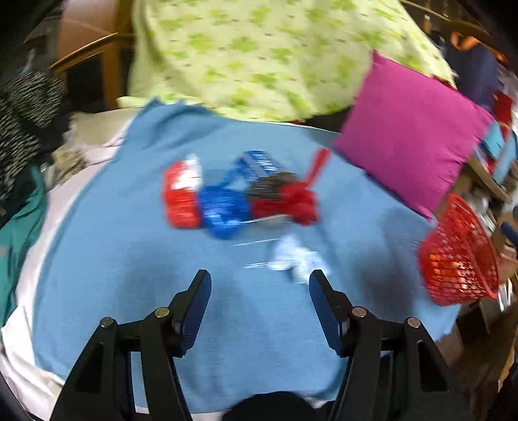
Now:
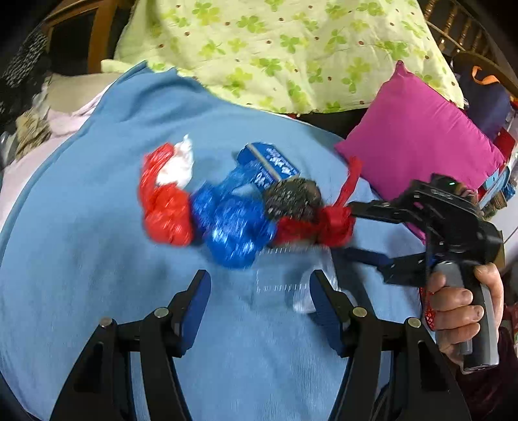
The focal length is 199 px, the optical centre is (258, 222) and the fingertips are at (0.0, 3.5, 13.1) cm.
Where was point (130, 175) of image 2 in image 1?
[154, 187]
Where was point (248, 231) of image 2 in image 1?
[233, 211]
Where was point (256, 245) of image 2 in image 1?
[240, 221]
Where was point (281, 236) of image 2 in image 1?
[260, 213]
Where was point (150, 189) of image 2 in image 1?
[169, 193]
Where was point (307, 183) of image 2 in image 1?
[283, 175]
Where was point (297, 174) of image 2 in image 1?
[282, 170]
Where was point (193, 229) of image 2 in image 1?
[200, 216]
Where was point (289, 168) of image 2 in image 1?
[276, 166]
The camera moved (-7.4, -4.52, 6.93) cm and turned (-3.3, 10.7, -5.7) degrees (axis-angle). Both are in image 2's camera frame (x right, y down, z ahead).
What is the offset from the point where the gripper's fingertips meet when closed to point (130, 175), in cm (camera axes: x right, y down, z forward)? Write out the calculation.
Same point in image 1: (154, 187)
Lens distortion: too large to triangulate
Estimated depth ≈ 24.0 cm
Right of the camera ≈ -18.6 cm
Down from the camera ≈ -6.8 cm
From the fingertips = (right, down, depth) - fingertips = (-18.6, -6.8, 24.0) - (0.0, 3.5, 13.1) = (-18.6, -10.3, 10.9) cm
Between the fingers? no
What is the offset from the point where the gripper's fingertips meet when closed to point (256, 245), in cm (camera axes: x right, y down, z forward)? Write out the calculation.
Same point in image 1: (240, 221)
Lens distortion: small
Corrected for the turn = (240, 221) rotated by (3.3, -10.7, 5.7) degrees = (202, 206)
Disparity in x = 202 - 256 = -54 px
Pixels from centre = 202 - 258 = -56 px
Depth = (focal length × move right - pixels from centre × move ahead) / disparity = (199 × (-7.4) - (-56) × 6.93) / (-54) = (-1472.6 - (-388.08)) / (-54) = -1084.52 / (-54) = 20.1 cm
Right of the camera = (x - centre x) × depth / focal length = (256 - 258) × 20.1 / 199 = -0.2 cm
Down from the camera = (y - centre y) × depth / focal length = (245 - 222) × 20.1 / 199 = 2.3 cm
From the fingertips = (right, down, depth) - fingertips = (-0.2, 2.3, 20.1) - (0.0, 3.5, 13.1) = (-0.2, -1.2, 7.0) cm
Between the fingers? no
